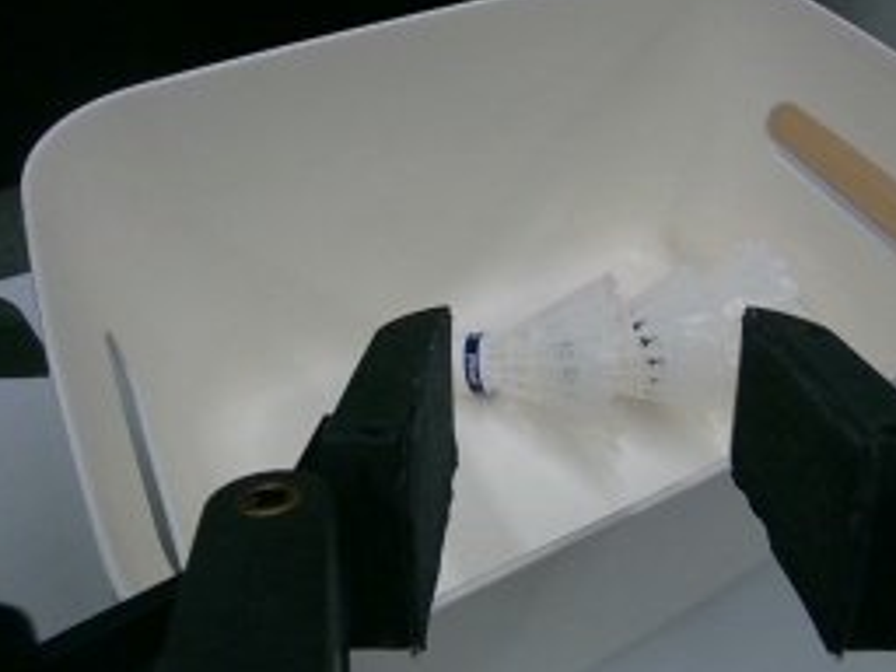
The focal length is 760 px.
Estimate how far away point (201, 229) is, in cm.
25.7
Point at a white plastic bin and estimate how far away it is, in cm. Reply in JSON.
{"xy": [467, 155], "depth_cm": 30.2}
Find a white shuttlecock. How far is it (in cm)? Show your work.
Location: (551, 362)
Endpoints: (478, 394), (628, 327)
Size in pixels = sqrt((628 - 478)**2 + (394 - 327)**2) = 164 px
Real size ~ 6.9 cm
Distance from the camera = focal length * real size / size in pixels = 760 * 6.9 / 164 = 32.0 cm
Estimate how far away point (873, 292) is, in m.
0.290
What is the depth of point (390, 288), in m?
0.325
